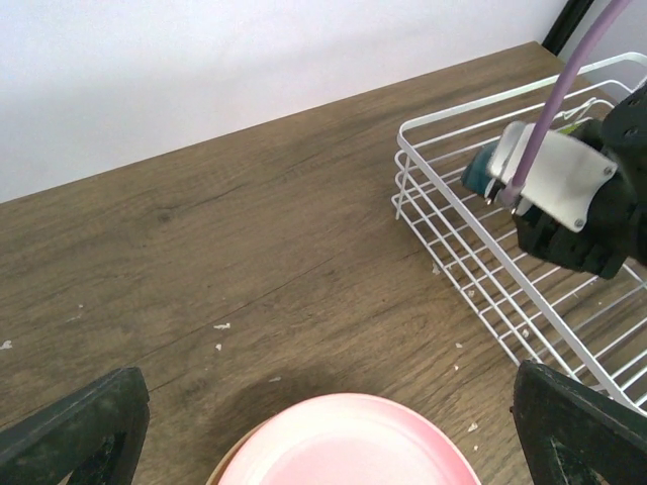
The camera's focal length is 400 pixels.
How far left/right, up/down and in/out from the fingertips is the pink plate at (336, 439)?
About 6 millimeters right, 190 millimeters down and 141 millimeters forward.

how far to the tan plate at (229, 455) from the fingertips
The fingertips are 239 millimeters from the tan plate at (229, 455).

Please say distance from gripper finger tip until the rack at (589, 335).
425 millimeters, roughly.

